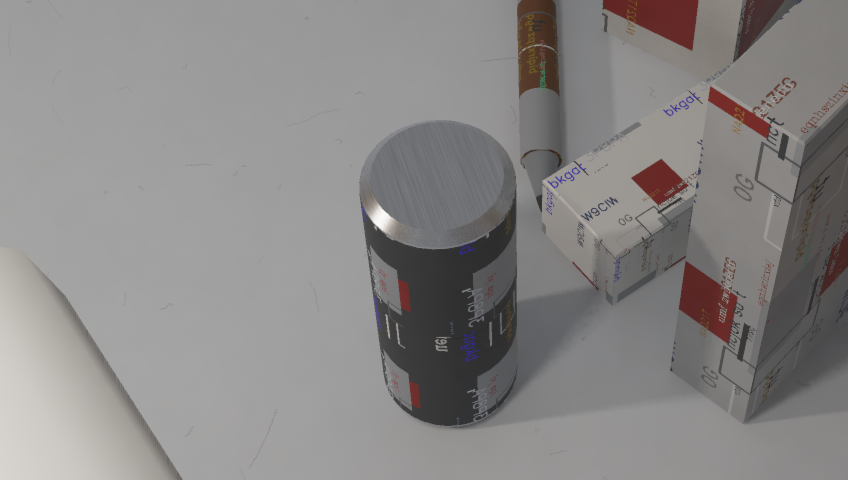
The camera's distance to the can at column 443, row 269 comes out to 587 millimeters.
The distance from the camera to the point at column 113, row 100 is 784 millimeters.
By my estimate, the point at column 334, row 431 is 686 millimeters from the camera.
distance from the can at column 443, row 269 to the point at column 113, row 100 is roughly 256 millimeters
